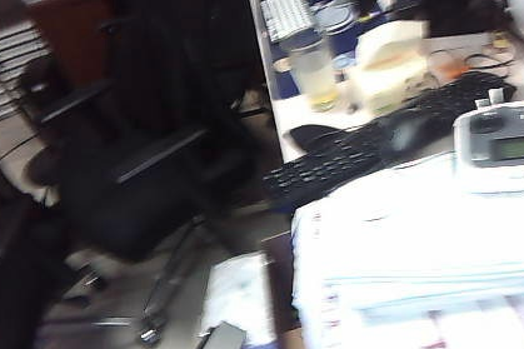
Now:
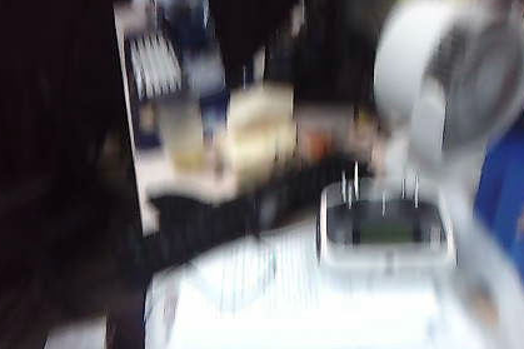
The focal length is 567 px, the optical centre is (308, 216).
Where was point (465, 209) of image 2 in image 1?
out of view
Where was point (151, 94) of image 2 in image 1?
[283, 37]
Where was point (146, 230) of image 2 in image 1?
[292, 166]
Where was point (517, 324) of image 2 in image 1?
out of view
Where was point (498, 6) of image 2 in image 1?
out of view
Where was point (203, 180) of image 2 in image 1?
[338, 117]
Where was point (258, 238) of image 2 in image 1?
[397, 164]
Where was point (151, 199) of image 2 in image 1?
[294, 138]
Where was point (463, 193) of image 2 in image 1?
out of view
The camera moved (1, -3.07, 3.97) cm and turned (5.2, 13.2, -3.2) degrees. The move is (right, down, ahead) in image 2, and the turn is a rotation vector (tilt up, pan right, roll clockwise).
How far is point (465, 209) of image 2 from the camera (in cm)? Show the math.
Same point in image 1: out of view, so can't triangulate
Estimated depth ≈ 80.5 cm
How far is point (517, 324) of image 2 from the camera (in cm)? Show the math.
Same point in image 1: out of view, so can't triangulate
Estimated depth ≈ 69.6 cm
